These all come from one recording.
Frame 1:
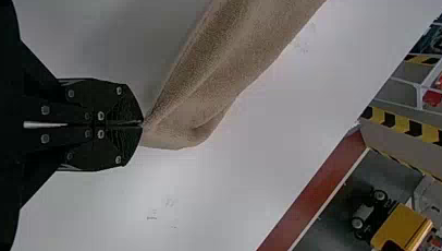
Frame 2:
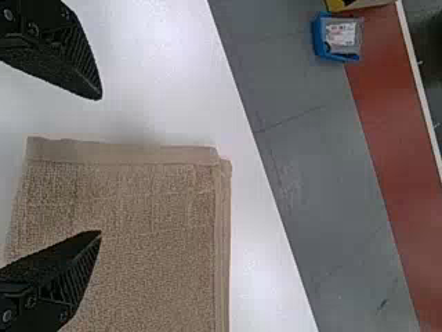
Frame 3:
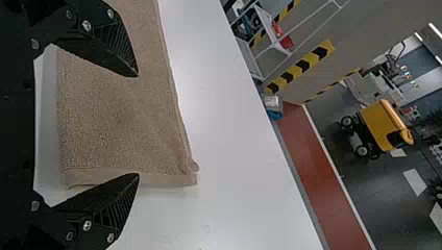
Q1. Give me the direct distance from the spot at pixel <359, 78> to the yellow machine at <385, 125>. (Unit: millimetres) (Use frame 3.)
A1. 3175 mm

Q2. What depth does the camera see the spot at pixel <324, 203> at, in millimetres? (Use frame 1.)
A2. 2730 mm

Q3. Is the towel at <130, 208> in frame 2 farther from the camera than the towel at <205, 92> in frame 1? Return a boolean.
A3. false

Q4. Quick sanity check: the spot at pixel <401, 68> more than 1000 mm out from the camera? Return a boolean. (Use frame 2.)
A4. true

